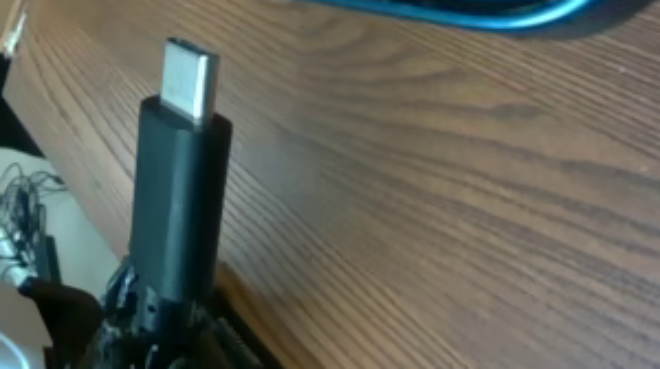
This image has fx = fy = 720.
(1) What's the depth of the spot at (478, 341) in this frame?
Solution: The image puts the spot at (478, 341) at a depth of 36.0 centimetres.
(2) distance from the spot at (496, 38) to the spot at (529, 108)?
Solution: The segment joining the spot at (496, 38) and the spot at (529, 108) has a length of 4.0 centimetres.
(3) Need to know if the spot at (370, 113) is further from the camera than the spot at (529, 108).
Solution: yes
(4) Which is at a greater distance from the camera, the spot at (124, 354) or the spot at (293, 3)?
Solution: Between the spot at (293, 3) and the spot at (124, 354), the one that lies farther from the camera is the spot at (293, 3).
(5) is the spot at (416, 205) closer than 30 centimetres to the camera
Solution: no
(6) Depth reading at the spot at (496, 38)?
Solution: The spot at (496, 38) appears at a camera distance of 36.4 centimetres.
